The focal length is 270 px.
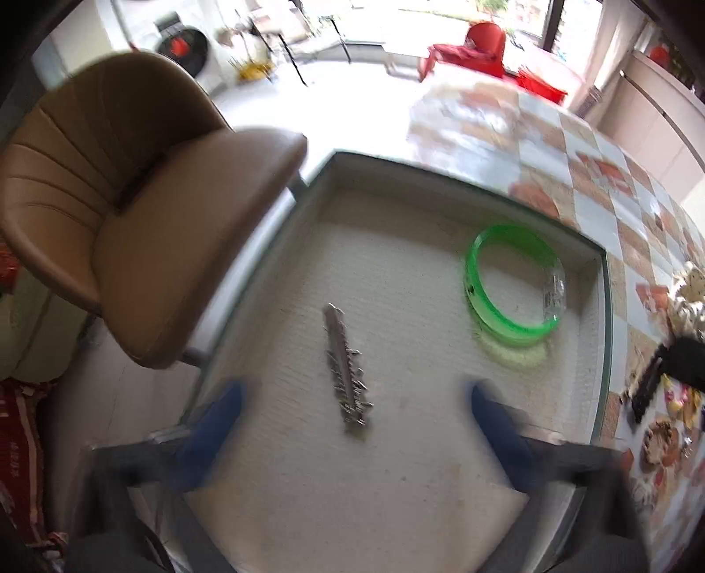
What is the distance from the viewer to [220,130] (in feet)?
1.470

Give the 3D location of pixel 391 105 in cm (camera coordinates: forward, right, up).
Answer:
(113.6, 18.5, 101.9)

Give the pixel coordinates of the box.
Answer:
(605, 309)

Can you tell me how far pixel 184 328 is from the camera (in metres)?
0.318

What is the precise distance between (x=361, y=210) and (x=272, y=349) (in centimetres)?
10.6

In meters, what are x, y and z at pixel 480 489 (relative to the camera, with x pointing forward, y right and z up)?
(0.112, 0.069, -0.104)

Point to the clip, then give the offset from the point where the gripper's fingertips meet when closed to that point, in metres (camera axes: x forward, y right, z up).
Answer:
[348,370], offset (0.007, -0.003, -0.001)

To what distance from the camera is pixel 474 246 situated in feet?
0.493

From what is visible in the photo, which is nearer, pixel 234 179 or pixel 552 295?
pixel 552 295

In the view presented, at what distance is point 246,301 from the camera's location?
0.436ft

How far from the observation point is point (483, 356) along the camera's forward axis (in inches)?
5.48

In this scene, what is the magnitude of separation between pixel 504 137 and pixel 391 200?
171 millimetres

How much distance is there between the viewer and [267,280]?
0.144 meters

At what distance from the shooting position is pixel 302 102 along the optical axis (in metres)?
1.195

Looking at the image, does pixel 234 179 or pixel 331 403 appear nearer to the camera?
pixel 331 403

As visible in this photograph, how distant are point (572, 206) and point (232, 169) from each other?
1.560 ft

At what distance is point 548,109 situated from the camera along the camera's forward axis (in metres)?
0.238

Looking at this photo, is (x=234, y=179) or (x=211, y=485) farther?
(x=234, y=179)

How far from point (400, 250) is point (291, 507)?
0.542 feet
